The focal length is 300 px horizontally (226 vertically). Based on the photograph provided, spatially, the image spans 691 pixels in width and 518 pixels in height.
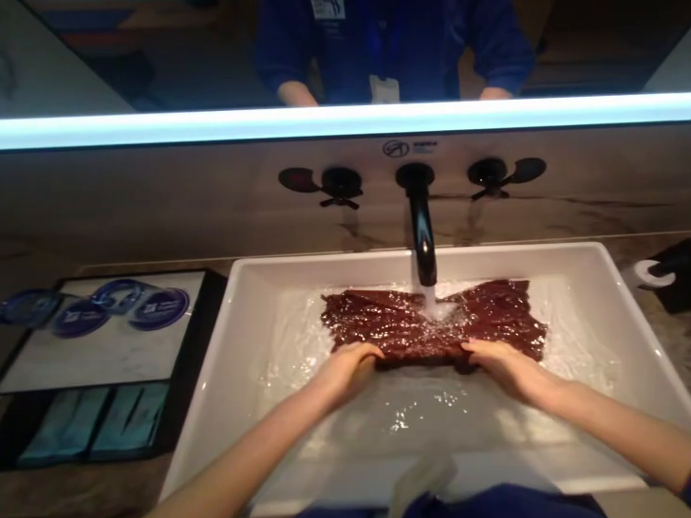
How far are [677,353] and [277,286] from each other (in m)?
0.756

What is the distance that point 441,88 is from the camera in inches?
24.53

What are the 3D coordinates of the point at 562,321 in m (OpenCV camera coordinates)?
(0.372, 0.147, 0.458)

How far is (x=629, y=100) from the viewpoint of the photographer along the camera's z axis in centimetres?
30.2

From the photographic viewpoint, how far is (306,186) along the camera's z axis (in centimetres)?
44.9

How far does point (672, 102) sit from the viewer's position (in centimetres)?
28.7

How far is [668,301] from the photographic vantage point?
47.7 cm

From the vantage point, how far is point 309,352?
1.741ft

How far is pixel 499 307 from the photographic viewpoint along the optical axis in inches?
19.12

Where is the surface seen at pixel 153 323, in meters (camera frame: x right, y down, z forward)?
(-0.306, 0.140, 0.593)

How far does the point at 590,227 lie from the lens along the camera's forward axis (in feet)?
1.768

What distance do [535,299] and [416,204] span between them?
1.127ft

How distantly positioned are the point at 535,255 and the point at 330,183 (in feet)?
1.387

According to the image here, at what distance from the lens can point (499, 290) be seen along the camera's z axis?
50.1cm

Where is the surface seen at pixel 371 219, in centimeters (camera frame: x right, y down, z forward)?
(5.1, -9.8, 56.3)
